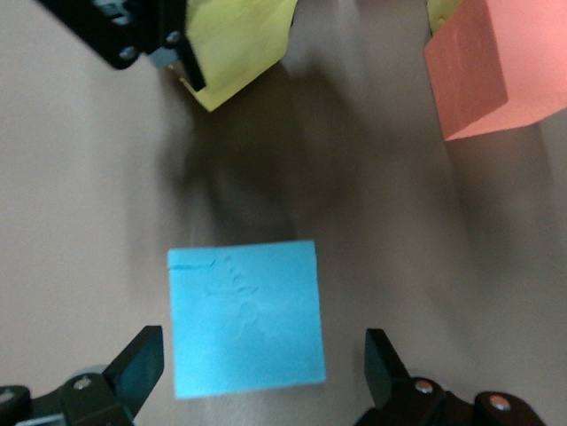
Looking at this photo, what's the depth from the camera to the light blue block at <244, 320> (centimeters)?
Around 14.1 cm.

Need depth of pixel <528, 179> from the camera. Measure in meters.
The depth is 0.218 m.

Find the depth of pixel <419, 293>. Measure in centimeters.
Maybe 20.7 cm.

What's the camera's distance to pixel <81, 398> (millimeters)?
About 99 mm.

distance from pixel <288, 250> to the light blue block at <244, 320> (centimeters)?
Close to 3.4 cm.

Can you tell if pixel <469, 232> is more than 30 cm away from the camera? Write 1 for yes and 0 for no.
0

